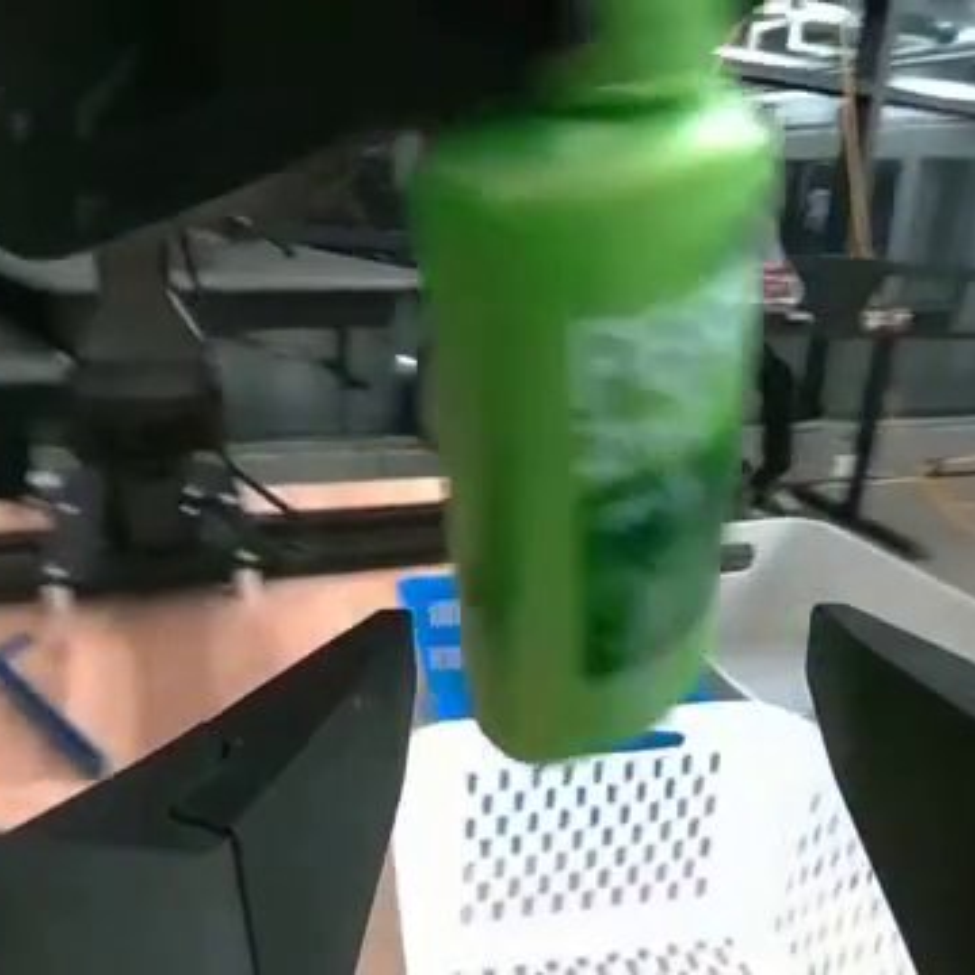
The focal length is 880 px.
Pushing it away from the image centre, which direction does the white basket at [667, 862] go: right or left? right
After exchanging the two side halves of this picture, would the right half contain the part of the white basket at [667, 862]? no
